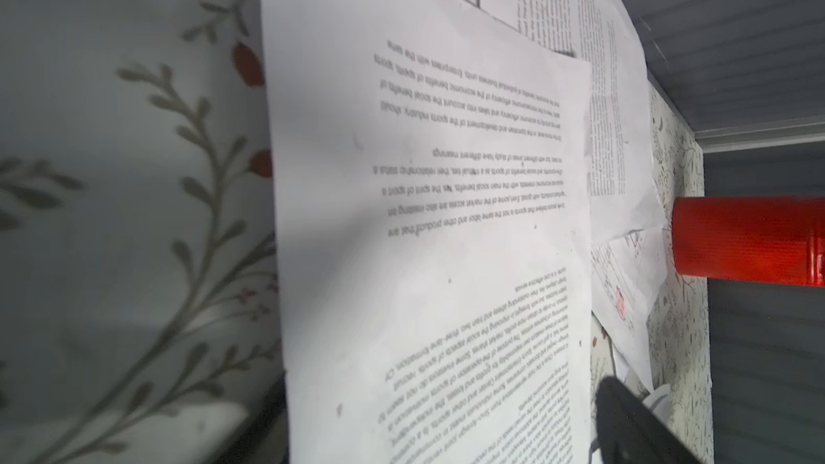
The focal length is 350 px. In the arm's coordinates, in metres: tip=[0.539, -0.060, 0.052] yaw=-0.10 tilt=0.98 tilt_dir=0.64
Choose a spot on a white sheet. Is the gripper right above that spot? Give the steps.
White sheet: at (437, 299)
Going straight down, the gripper lands at: (378, 372)
Offset right in the picture ≈ 0.026 m
Offset up in the picture ≈ 0.019 m
Picture right, in the arm's axes = (cos(yaw), sin(yaw)) = (cos(-0.10), sin(-0.10)) = (0.995, -0.100)
Picture up, in the arm's axes = (-sin(yaw), cos(yaw)) = (0.100, 0.995)
Move = offset right × picture right + offset up × picture up = 0.026 × (0.995, -0.100) + 0.019 × (0.100, 0.995) = (0.028, 0.016) m
Goal = tip + move = (0.539, -0.060) + (0.028, 0.016) = (0.567, -0.044) m
Distance to move = √(0.028² + 0.016²) = 0.032 m
Lined up (within 0.02 m)? 0.032 ≥ 0.02, so no
